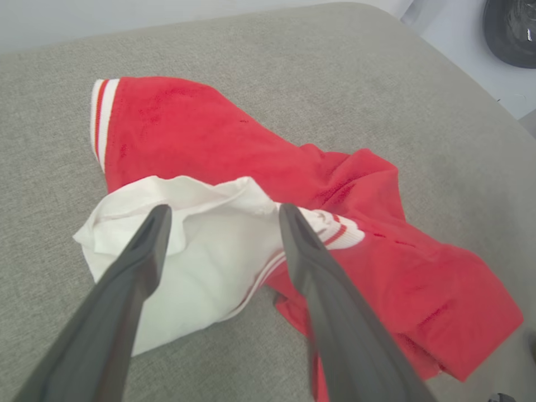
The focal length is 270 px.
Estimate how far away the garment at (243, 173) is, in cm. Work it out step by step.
True size ≈ 28.5 cm
Endpoints: (95, 86), (511, 332)
Apparent size = sqrt((511 - 95)^2 + (332 - 86)^2) = 483 px
Distance from the camera = focal length * true size / apparent size = 270 * 28.5 / 483 = 15.9 cm
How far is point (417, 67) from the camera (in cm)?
39.9
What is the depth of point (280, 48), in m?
0.342
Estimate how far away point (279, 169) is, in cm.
17.0
